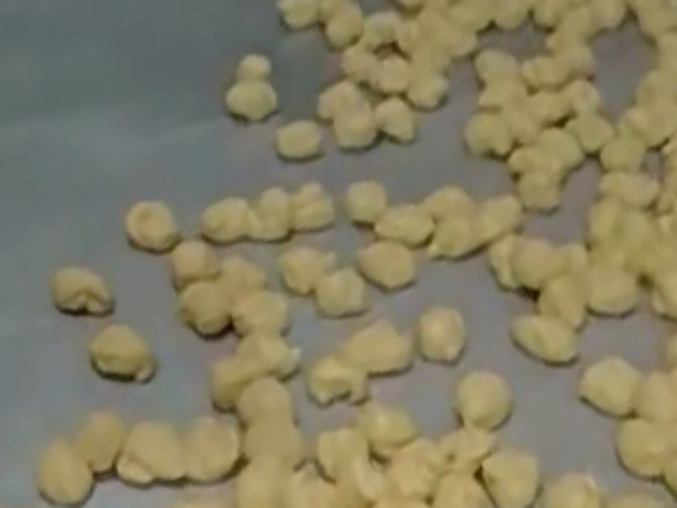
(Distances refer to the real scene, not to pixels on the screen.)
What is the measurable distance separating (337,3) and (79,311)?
415 mm

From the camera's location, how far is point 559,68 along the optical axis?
40.29 inches

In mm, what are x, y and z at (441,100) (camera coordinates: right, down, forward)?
(80, -119, 1005)

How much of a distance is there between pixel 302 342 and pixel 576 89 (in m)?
0.34

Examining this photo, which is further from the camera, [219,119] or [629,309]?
[219,119]

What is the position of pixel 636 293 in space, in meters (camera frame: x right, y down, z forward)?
(0.190, 0.025, 0.829)

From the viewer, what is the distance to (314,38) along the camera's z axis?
1.07 metres

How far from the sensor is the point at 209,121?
0.98 metres

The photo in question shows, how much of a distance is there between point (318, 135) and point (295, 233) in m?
0.12

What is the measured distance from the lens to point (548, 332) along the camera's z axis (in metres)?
0.81

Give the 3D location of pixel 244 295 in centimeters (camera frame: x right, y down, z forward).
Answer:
(-5.9, 2.6, 82.7)

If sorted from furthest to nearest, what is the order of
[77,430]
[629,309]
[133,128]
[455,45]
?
[455,45] → [133,128] → [629,309] → [77,430]

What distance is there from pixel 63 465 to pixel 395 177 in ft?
1.14

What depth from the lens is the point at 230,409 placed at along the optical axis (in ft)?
2.50

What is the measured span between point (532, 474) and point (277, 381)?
0.497 feet

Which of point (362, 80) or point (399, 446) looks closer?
point (399, 446)

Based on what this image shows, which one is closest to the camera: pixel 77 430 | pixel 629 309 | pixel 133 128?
pixel 77 430

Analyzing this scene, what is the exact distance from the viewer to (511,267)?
0.85 meters

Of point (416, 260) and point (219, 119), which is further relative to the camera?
point (219, 119)

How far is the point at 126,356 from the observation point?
77.8cm

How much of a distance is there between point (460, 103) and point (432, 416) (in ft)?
1.00

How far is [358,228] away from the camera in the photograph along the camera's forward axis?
0.89 meters

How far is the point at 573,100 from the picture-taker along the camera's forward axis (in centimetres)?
99.1
